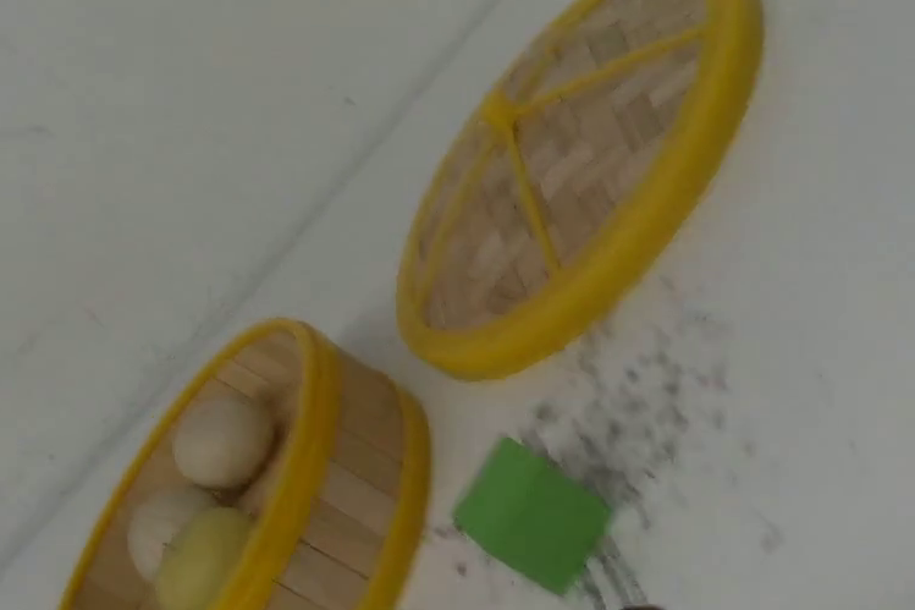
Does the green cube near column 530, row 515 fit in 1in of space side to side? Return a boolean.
False
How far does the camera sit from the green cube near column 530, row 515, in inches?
14.5in.
